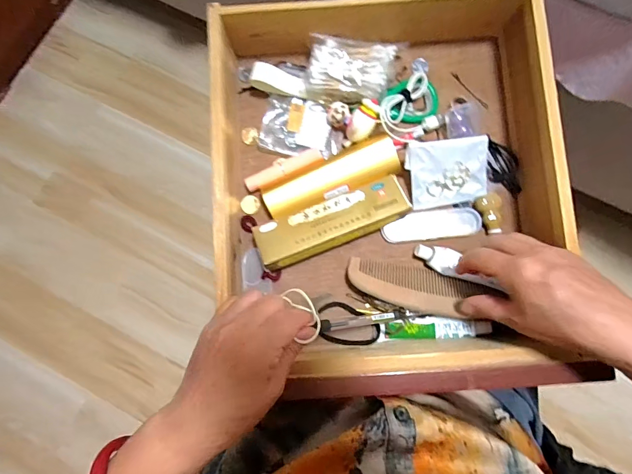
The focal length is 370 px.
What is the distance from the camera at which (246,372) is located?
0.246 m

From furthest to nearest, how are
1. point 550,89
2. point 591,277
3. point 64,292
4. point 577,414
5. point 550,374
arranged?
point 64,292 → point 577,414 → point 550,89 → point 550,374 → point 591,277

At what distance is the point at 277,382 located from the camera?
265mm

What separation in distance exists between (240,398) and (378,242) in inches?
8.45

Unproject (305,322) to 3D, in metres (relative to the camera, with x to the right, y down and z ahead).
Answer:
(-0.008, 0.064, 0.277)

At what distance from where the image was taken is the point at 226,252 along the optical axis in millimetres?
334

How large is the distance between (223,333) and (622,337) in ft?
0.883

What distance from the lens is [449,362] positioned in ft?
1.006

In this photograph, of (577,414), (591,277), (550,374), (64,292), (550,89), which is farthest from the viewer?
(64,292)

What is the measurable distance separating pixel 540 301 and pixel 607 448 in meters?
0.749

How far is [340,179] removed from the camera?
0.386 m

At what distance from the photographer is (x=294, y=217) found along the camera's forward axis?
14.41 inches

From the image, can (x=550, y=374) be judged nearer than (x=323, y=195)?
Yes

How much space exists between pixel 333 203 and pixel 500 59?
0.246 metres

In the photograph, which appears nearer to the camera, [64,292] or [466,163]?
[466,163]

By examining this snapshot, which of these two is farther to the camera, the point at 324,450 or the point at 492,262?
the point at 492,262

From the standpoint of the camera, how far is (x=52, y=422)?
78.1cm

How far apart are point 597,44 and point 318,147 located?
392mm

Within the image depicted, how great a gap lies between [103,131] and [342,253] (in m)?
0.811

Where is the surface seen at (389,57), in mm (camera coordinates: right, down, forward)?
(75, -185, 382)

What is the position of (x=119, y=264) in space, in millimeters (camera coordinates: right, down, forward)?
(-449, 63, 852)

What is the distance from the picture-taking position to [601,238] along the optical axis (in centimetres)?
89.8

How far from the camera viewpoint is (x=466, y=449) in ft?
0.907
